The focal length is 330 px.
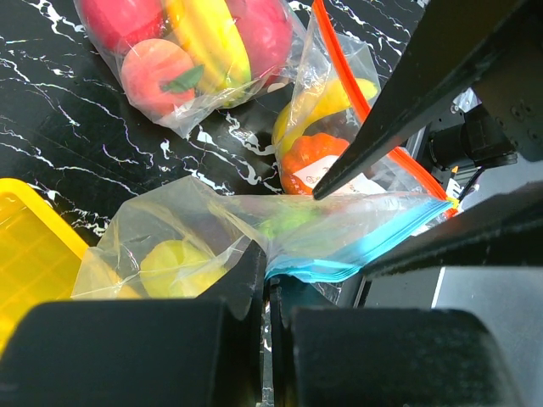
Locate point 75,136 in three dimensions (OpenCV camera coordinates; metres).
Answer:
(-0.209, -0.074, 0.347)

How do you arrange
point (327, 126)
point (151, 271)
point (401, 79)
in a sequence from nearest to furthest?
point (401, 79) → point (151, 271) → point (327, 126)

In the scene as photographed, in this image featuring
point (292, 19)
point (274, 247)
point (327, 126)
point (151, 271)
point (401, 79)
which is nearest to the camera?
point (401, 79)

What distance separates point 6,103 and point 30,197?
12.6 centimetres

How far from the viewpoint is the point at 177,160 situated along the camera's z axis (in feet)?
1.269

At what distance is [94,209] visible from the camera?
0.347 meters

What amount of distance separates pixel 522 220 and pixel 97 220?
1.185 ft

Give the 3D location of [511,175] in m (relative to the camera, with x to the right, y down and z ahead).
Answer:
(0.456, -0.060, 0.625)

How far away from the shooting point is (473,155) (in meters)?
0.469

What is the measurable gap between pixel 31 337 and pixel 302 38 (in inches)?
17.22

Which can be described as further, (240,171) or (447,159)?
(447,159)

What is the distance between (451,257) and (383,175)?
0.633 feet

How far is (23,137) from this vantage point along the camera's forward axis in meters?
0.328

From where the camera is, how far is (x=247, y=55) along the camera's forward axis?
1.098 ft

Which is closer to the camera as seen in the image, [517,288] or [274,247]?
[274,247]

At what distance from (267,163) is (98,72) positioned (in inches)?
8.61

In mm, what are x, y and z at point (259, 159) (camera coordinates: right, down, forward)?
(-18, -60, 428)

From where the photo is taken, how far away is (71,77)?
35.2 cm

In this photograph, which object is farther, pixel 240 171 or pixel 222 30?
pixel 240 171

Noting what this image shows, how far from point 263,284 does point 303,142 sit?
242 mm

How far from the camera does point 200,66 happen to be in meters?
0.338

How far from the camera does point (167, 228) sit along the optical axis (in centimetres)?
21.0

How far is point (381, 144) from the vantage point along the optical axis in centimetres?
11.2
